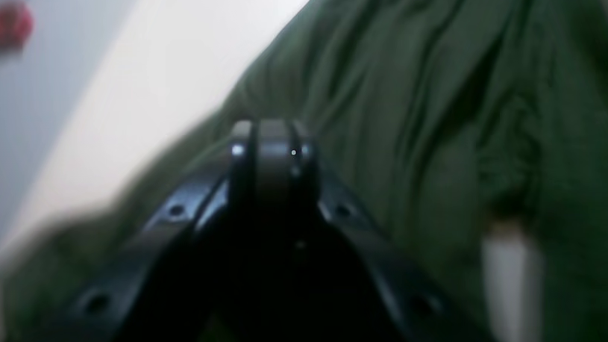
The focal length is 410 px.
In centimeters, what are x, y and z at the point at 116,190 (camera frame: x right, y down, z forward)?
(-15.9, 1.7, 33.1)

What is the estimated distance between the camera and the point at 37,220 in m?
0.33

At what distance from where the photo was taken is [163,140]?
0.34 meters

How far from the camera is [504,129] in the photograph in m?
0.26

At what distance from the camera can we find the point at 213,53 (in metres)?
0.37

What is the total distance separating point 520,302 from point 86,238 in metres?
0.30

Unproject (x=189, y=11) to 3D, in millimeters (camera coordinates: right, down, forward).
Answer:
(-115, -161, 399)

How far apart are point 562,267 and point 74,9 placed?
505 millimetres

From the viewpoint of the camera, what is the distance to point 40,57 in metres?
0.41

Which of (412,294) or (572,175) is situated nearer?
(412,294)

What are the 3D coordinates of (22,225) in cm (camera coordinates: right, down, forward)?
(-24.7, 4.7, 33.4)

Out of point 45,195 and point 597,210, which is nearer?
point 597,210

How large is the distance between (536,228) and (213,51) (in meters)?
0.29

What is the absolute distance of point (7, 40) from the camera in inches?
16.94

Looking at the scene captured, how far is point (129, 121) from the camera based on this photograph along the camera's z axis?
356 millimetres

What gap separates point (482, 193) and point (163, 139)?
0.25 metres

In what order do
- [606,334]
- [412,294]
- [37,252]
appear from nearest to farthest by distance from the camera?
[412,294] < [606,334] < [37,252]

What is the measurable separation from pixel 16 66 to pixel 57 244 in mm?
231

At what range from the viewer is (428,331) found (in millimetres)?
61

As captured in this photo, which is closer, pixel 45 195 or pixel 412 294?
pixel 412 294

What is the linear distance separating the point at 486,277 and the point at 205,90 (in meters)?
0.26

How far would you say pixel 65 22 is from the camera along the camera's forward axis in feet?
1.41

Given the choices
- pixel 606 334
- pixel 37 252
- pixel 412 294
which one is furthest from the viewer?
pixel 37 252
